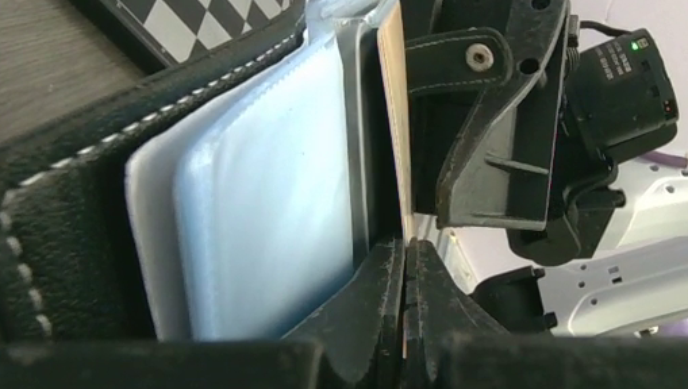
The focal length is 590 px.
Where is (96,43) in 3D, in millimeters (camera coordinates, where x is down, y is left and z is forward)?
(-88, 143, 355)

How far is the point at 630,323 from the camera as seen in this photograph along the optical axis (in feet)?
1.549

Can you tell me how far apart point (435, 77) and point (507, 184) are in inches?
2.01

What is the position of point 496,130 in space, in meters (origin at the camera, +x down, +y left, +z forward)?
(-0.024, -0.059, 0.217)

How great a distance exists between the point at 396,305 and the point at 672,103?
25.7cm

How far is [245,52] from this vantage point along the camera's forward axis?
106 millimetres

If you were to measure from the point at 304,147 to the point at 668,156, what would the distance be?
1.120 ft

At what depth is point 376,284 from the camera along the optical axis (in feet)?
0.351

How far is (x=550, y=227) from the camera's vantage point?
338 mm

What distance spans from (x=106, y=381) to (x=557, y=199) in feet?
1.086

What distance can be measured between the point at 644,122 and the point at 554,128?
3.87 inches

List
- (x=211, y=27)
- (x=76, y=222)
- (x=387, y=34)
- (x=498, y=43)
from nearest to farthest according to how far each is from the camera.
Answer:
(x=76, y=222), (x=387, y=34), (x=498, y=43), (x=211, y=27)

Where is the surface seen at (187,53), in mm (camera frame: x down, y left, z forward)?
(-93, 102, 395)

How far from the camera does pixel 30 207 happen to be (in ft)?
0.229

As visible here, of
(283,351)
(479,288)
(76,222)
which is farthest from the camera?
(479,288)

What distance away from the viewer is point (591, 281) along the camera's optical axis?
0.485 metres

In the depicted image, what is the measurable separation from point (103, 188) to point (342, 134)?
0.196 feet

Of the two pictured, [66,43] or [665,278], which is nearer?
[66,43]

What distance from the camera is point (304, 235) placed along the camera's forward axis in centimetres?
11.2

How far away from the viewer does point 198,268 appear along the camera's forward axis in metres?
0.085

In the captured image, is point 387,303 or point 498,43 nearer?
point 387,303

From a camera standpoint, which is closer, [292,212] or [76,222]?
[76,222]

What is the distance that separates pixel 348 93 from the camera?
0.424 ft
